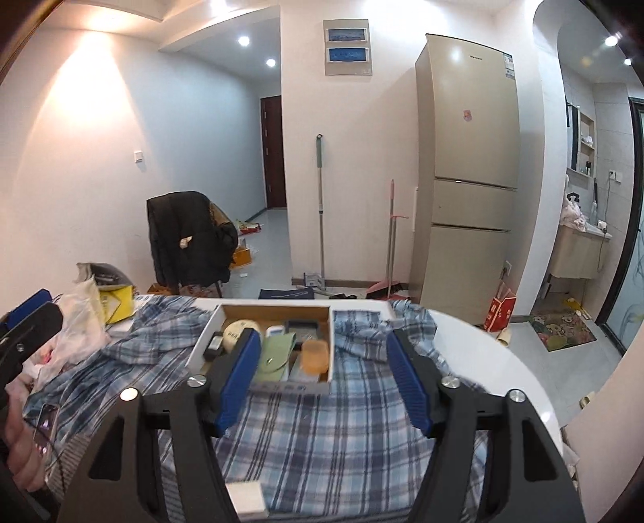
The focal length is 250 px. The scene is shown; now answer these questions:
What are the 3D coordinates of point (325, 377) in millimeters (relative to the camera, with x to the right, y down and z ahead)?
(8, 169, 361)

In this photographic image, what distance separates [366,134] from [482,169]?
2.614 ft

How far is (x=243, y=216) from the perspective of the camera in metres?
3.653

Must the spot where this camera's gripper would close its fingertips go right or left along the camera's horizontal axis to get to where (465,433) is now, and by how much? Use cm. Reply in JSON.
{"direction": "right", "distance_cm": 4.1}

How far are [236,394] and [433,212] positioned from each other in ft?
4.222

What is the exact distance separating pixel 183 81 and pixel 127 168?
1240 mm

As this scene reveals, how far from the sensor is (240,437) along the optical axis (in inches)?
10.70

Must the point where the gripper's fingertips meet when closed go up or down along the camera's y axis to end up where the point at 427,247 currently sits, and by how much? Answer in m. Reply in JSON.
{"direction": "up", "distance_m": 0.156}

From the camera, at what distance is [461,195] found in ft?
3.548

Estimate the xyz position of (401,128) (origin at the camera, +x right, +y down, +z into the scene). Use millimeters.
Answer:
(532, -926, 1391)

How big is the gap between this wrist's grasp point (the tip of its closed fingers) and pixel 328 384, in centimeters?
23.8

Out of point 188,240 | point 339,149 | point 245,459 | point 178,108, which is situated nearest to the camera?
point 245,459

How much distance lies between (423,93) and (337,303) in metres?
1.334

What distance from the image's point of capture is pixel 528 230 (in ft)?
3.808

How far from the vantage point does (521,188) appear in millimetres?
1164

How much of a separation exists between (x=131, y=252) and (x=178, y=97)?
1.642 metres

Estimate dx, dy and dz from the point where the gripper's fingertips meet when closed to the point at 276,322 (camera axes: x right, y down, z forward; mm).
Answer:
(-92, 74, 369)

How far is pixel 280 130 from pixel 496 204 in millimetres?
3868

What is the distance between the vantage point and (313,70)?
1296mm

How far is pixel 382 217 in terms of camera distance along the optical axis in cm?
168.0

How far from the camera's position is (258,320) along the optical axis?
1.643ft

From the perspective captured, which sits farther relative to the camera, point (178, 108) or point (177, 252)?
point (178, 108)

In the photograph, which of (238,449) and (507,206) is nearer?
(238,449)

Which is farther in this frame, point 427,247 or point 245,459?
point 427,247

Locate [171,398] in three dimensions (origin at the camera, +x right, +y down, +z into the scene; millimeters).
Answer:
(-53, 46, 67)

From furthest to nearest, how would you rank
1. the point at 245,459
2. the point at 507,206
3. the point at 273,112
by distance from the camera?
the point at 273,112 > the point at 507,206 > the point at 245,459

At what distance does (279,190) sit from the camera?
4352 mm
